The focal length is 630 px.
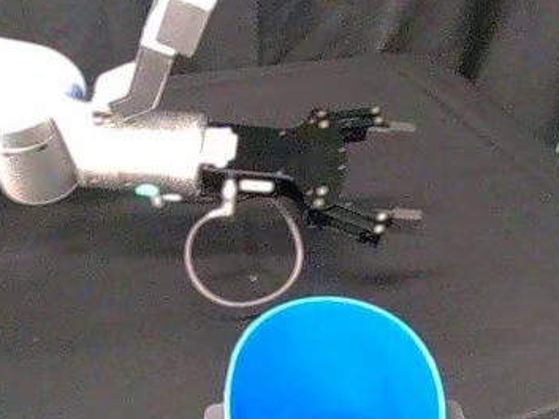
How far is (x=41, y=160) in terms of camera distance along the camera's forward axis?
40.9cm

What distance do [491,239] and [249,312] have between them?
0.22 metres

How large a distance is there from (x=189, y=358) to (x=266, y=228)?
0.16 metres

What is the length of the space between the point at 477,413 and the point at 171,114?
0.909 ft

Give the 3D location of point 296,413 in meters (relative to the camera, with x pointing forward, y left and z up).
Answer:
(0.201, -0.006, -0.068)

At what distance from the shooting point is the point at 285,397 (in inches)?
7.68

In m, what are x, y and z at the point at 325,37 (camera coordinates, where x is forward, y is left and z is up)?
(0.855, -0.062, 0.229)

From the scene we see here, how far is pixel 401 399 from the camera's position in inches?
7.12

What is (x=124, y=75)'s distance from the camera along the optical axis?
379mm

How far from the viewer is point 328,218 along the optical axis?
1.347 ft

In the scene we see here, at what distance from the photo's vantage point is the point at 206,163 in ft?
1.36

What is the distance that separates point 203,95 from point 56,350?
0.42 meters

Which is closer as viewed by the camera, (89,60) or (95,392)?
(95,392)

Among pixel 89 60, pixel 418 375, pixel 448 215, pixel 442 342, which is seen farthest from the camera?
pixel 89 60

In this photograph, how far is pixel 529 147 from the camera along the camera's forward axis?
66.7 cm

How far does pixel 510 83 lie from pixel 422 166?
0.35 meters

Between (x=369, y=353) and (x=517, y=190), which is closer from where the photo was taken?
(x=369, y=353)

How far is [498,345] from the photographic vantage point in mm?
433

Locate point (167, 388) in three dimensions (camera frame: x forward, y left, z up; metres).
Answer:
(0.402, 0.074, -0.118)

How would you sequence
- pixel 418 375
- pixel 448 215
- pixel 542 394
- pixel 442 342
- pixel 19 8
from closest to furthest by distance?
pixel 418 375 < pixel 542 394 < pixel 442 342 < pixel 448 215 < pixel 19 8

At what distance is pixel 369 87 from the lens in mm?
795

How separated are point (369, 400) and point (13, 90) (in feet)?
1.02
